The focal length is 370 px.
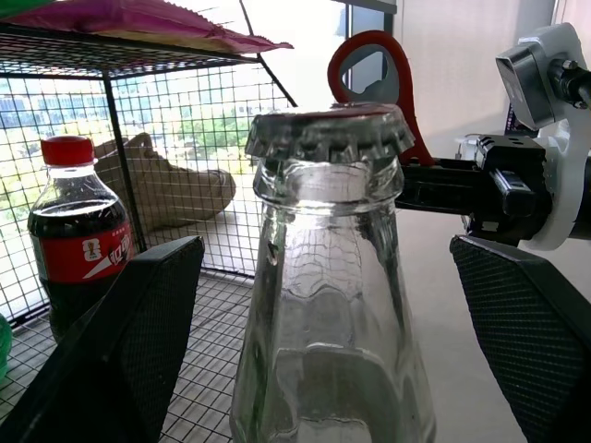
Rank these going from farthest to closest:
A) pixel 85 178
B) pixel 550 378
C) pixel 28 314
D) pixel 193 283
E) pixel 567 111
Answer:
pixel 28 314, pixel 85 178, pixel 567 111, pixel 193 283, pixel 550 378

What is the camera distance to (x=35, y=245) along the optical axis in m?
0.225

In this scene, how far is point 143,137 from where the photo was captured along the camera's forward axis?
1.370 ft

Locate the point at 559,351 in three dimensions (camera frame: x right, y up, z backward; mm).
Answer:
(45, -22, -61)

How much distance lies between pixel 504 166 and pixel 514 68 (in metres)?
0.041

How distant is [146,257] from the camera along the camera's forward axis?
75 mm

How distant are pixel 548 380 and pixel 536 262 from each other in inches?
0.87

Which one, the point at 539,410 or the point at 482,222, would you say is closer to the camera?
the point at 539,410

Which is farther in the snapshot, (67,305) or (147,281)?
(67,305)

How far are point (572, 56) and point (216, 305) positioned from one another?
0.286 meters

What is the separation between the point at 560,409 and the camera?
0.200 ft

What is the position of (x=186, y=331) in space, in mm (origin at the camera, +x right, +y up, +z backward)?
(-25, -25, -83)

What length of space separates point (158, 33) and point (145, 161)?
274 millimetres

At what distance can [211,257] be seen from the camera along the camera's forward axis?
407mm

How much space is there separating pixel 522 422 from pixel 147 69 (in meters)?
0.329

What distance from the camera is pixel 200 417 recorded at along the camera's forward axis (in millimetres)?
207

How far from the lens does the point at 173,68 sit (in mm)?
301

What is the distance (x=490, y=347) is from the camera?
0.081 meters

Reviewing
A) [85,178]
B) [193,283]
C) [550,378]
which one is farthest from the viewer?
[85,178]

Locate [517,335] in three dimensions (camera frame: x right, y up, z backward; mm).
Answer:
(45, -23, -72)

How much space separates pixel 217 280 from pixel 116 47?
22.0 centimetres

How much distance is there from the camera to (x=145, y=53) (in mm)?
242

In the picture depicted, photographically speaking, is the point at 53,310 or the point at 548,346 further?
the point at 53,310
